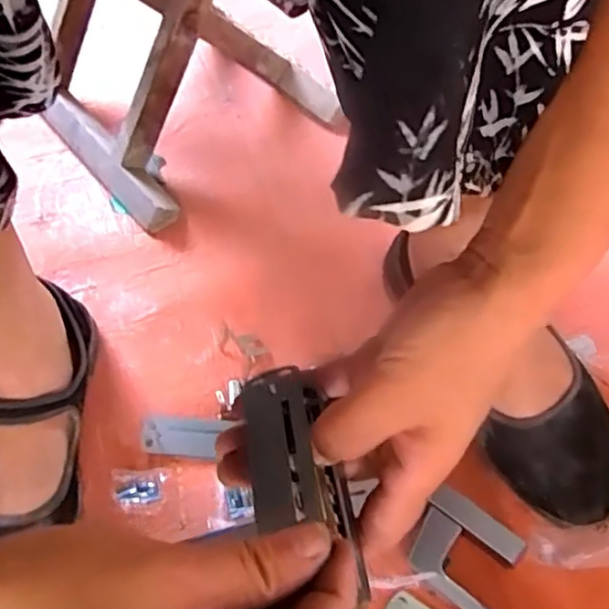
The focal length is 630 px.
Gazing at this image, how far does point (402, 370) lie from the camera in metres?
0.243

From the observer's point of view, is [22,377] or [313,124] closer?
[22,377]

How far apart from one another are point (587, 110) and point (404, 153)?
114 mm

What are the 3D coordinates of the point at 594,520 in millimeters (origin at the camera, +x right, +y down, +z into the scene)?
(183, 136, 382)

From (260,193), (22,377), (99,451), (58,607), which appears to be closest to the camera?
(58,607)

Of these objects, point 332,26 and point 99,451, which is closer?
point 332,26

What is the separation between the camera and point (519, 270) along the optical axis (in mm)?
244

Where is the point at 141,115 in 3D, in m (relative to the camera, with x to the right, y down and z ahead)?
(-0.148, -0.171, 0.596)

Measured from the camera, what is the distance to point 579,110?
9.84 inches

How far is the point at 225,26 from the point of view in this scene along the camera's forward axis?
61.3 centimetres

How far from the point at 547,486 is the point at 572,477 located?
0.017m

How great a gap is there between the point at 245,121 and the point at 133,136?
122 millimetres

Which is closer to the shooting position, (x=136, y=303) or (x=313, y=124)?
(x=136, y=303)

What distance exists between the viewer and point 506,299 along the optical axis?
241 mm

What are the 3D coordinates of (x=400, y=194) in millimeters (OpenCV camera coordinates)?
(28, -32, 184)

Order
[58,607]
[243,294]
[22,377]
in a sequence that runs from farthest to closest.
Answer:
1. [243,294]
2. [22,377]
3. [58,607]

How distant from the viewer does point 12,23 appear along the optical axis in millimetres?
240

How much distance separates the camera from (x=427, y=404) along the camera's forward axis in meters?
0.235

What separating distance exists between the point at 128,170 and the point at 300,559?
48.3cm

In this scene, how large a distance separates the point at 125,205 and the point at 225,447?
1.216ft

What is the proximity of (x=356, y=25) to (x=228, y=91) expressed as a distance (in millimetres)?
493

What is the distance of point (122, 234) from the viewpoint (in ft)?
1.982

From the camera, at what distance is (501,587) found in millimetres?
396
